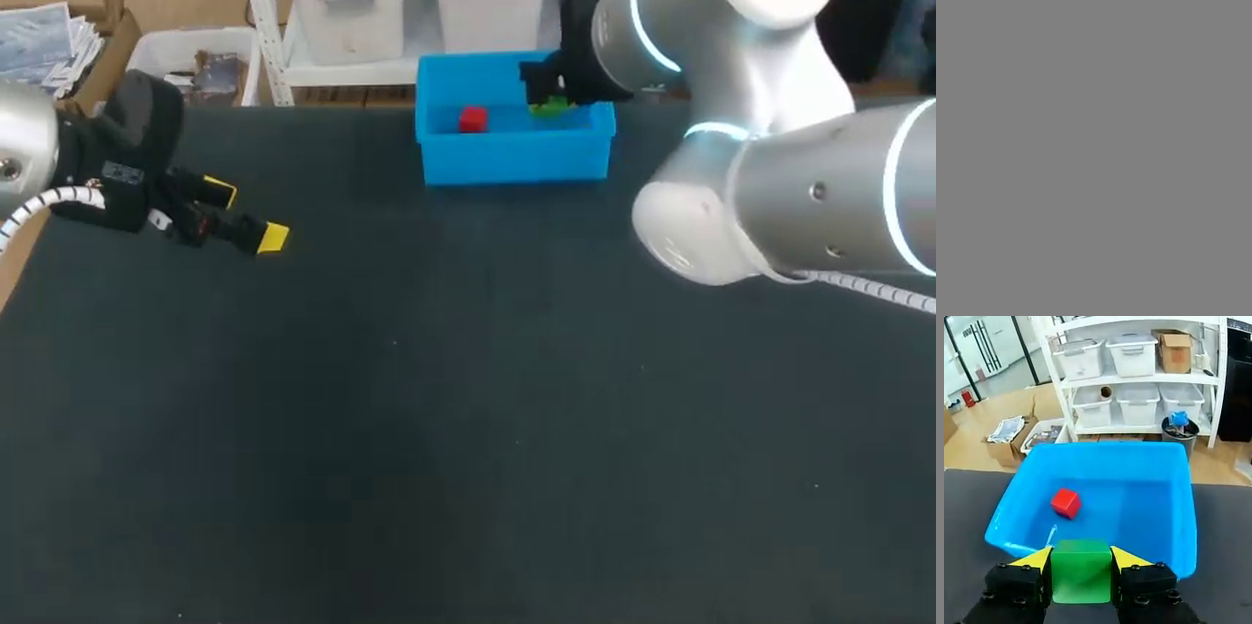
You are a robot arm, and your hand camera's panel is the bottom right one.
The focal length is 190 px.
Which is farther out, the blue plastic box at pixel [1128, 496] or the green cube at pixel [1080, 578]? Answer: the blue plastic box
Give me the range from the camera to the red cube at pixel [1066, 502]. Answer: 256 mm
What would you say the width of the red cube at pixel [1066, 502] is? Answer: 38 mm
